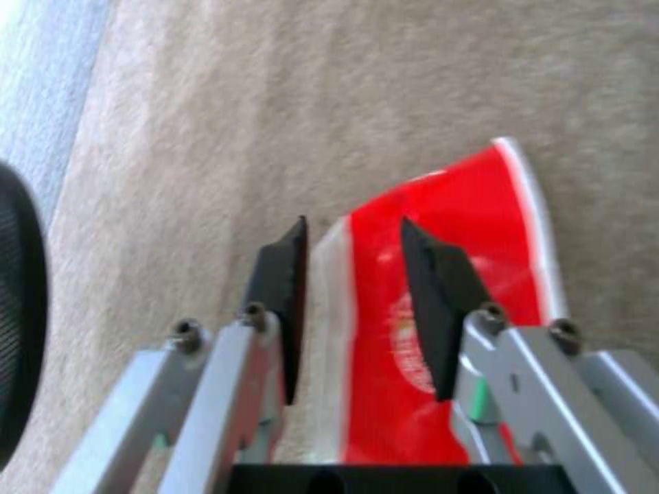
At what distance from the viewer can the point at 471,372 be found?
8.3cm

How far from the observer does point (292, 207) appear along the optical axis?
258 mm

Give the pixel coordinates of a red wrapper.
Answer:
(381, 302)

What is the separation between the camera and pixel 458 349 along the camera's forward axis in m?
0.09

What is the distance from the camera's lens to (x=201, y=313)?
0.969 feet
